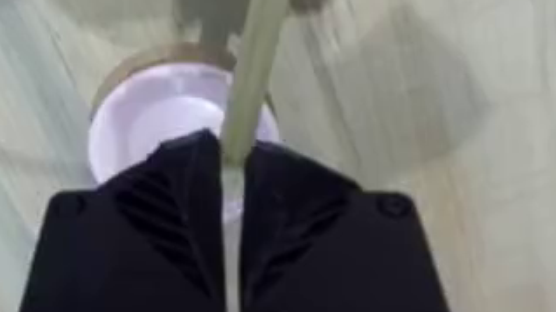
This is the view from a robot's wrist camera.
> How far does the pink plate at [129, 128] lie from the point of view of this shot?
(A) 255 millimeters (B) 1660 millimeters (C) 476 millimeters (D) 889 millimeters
A
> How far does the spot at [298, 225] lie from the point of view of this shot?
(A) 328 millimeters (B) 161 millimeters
B
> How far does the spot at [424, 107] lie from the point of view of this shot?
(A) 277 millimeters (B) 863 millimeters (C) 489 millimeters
A
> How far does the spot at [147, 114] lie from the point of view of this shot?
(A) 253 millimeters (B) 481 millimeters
A
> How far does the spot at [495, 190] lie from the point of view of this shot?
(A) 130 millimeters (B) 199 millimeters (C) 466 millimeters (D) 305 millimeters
D
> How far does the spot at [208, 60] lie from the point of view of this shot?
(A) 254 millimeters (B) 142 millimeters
A
